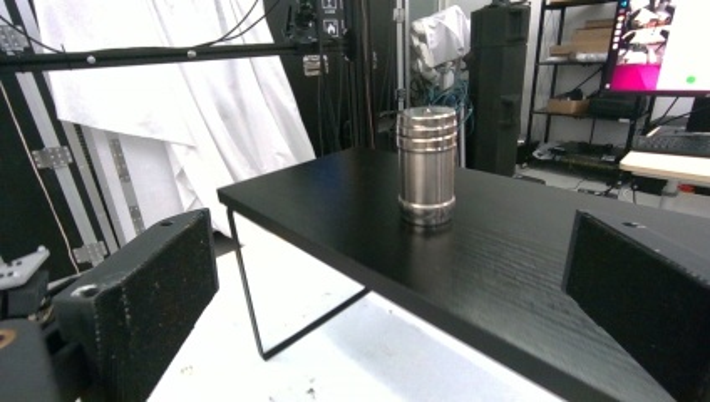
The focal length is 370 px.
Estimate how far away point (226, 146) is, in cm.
181.3
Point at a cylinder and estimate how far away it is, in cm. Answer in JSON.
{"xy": [427, 166], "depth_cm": 24.8}
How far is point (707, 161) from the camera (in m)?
1.056
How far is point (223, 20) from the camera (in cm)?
170.3
